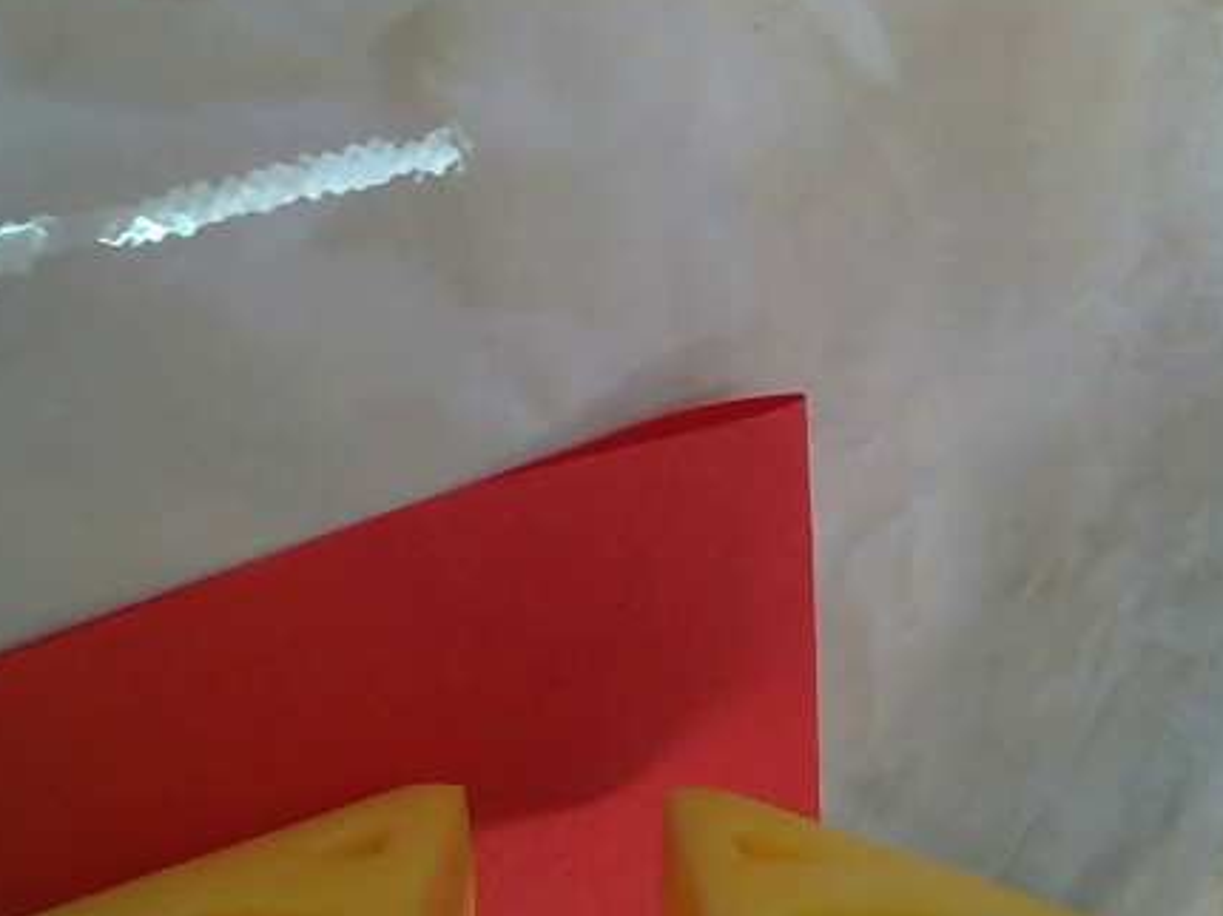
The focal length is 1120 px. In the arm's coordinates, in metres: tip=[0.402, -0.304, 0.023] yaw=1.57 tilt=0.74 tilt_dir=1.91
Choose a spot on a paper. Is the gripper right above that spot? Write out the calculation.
Paper: at (374, 650)
Going straight down, the gripper lands at: (535, 820)
Error right in the image ~ -0.015 m
Error up in the image ~ 0.020 m
Image right, in the arm's axes = (cos(yaw), sin(yaw)) = (cos(1.57), sin(1.57)) = (0.001, 1.000)
Image up, in the arm's axes = (-sin(yaw), cos(yaw)) = (-1.000, 0.001)
Move = error right * image right + error up * image up = -0.015 * (0.001, 1.000) + 0.020 * (-1.000, 0.001) = (-0.020, -0.015) m
Goal = tip + move = (0.402, -0.304) + (-0.020, -0.015) = (0.382, -0.319) m
Length of the move = sqrt((-0.020)**2 + (-0.015)**2) = 0.025 m
Lined up (within 0.02 m)? 0.025 >= 0.02, so no
